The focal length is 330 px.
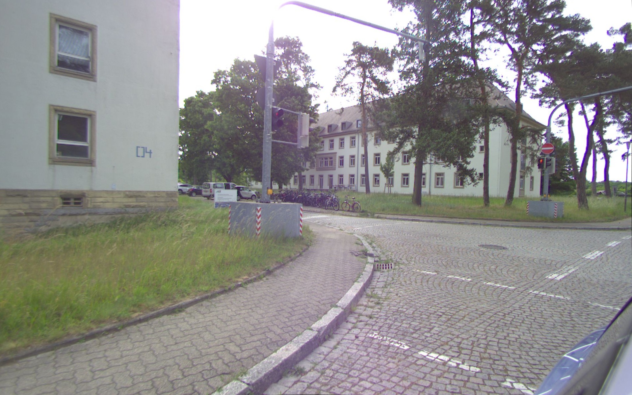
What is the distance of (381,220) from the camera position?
1583cm

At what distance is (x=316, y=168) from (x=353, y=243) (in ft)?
199

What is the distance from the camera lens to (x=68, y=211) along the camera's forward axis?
43.7ft

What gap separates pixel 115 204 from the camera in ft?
47.0

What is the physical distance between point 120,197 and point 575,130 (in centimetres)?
2890

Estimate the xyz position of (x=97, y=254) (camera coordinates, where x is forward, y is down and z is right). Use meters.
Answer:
(5.21, 0.93, -3.41)

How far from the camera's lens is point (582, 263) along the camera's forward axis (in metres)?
6.98

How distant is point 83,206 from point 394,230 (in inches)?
501

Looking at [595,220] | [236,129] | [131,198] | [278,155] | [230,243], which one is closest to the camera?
[230,243]

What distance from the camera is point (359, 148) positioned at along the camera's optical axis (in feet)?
197

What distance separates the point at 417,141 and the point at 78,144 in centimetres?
1671

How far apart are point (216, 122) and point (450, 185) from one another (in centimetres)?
3401

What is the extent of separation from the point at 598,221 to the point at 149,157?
23.4 meters

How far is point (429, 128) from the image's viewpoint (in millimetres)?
19625

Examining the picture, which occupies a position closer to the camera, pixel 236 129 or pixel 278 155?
pixel 236 129

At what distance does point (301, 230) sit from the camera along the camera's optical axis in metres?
9.80

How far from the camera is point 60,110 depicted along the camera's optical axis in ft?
42.8

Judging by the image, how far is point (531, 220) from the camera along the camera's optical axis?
17.3 m

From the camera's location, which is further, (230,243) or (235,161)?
(235,161)

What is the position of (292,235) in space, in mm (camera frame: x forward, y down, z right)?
(8397, 1037, -505)

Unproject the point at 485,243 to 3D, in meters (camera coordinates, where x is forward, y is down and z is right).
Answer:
(9.21, 1.36, 4.88)

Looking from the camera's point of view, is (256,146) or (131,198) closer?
(131,198)

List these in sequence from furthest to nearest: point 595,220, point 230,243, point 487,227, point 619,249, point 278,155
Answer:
point 278,155 → point 595,220 → point 487,227 → point 619,249 → point 230,243
